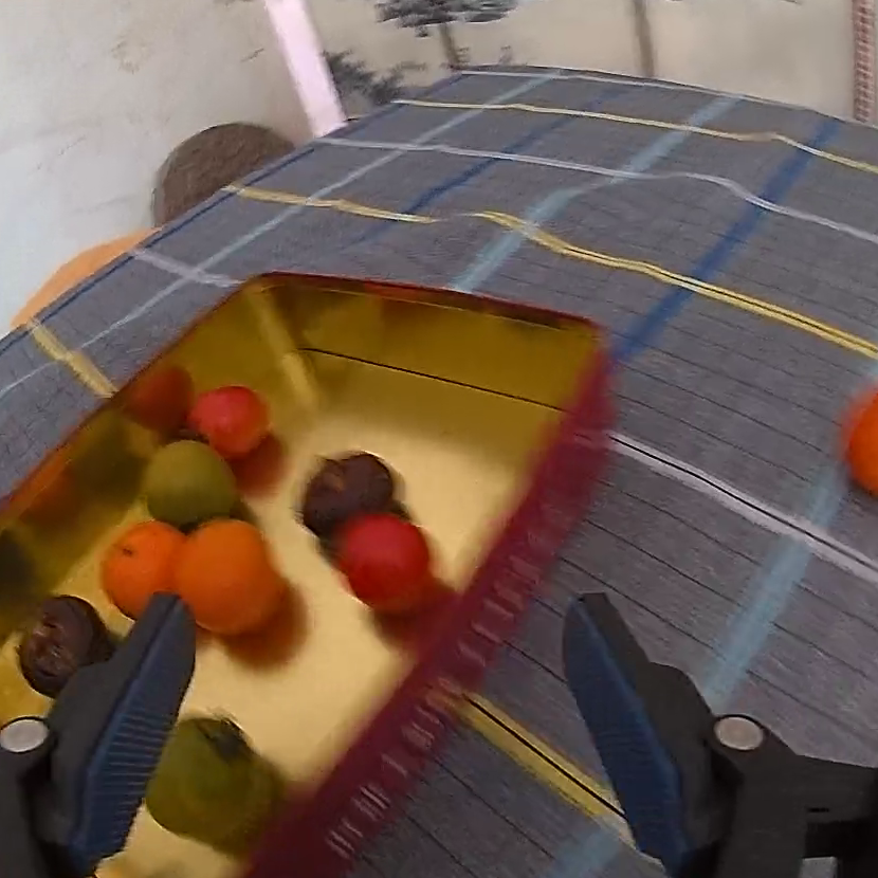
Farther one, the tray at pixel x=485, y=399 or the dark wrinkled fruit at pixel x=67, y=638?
tray

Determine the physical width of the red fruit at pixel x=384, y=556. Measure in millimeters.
28

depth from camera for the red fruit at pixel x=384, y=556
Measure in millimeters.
192

